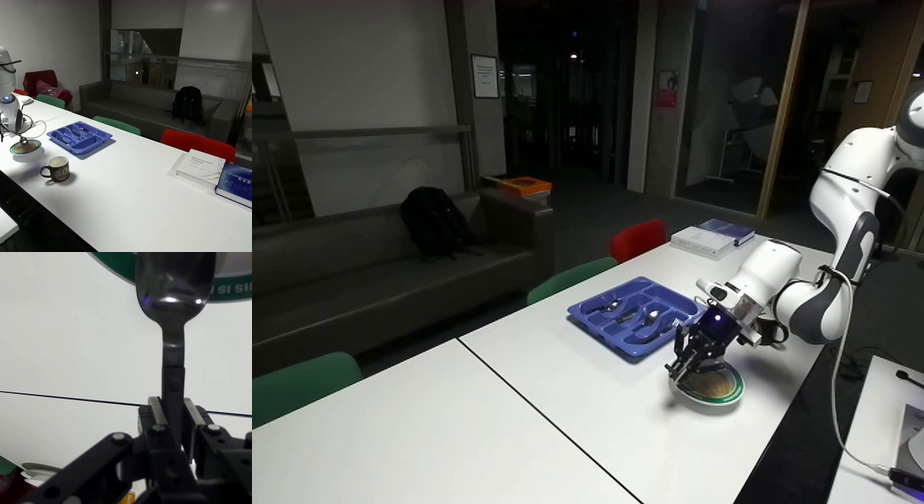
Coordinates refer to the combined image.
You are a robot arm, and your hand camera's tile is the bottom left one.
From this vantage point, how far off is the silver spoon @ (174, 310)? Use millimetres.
about 143 millimetres
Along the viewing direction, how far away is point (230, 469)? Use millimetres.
about 95 millimetres
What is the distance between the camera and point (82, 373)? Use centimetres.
about 34.9 centimetres
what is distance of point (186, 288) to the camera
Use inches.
about 5.5 inches
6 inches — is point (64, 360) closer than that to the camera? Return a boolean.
false
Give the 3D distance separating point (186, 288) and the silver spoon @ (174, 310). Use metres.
about 0.012 metres
